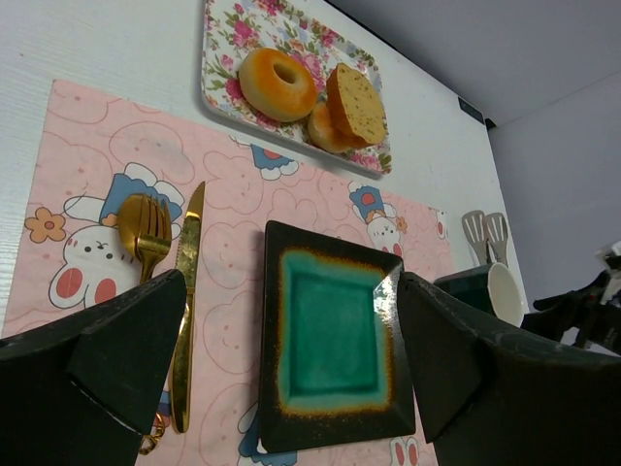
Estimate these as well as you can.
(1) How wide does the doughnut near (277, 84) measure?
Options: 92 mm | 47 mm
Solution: 92 mm
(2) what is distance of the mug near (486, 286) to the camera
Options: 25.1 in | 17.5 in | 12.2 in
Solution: 17.5 in
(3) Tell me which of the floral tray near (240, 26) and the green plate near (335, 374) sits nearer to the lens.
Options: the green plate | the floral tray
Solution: the green plate
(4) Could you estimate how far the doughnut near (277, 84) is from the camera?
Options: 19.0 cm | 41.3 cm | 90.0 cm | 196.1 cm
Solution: 41.3 cm
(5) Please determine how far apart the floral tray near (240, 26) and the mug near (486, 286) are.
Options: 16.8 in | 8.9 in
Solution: 16.8 in
